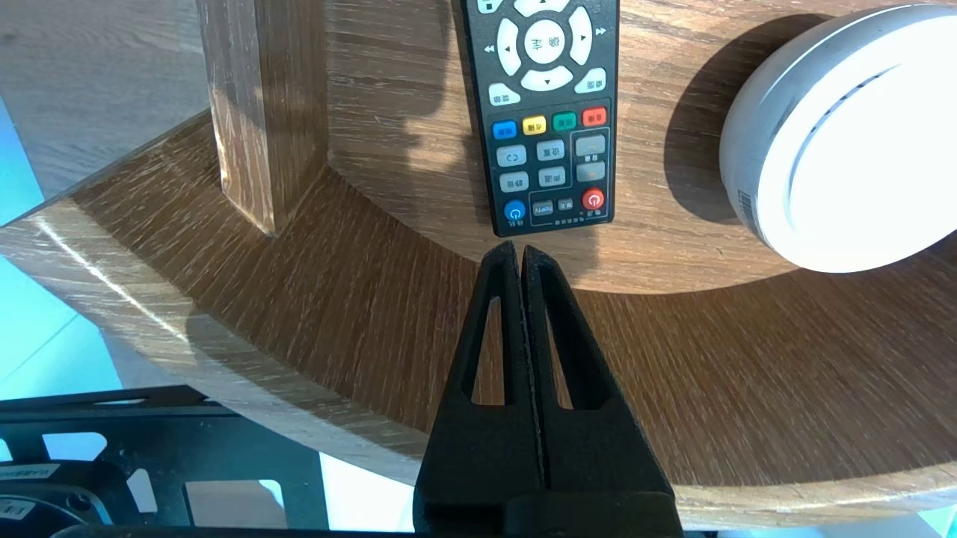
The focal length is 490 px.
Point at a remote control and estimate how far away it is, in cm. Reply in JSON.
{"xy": [543, 42], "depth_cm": 15.3}
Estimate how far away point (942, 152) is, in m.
0.138
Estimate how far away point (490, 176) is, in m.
0.181
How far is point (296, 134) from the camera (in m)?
0.148
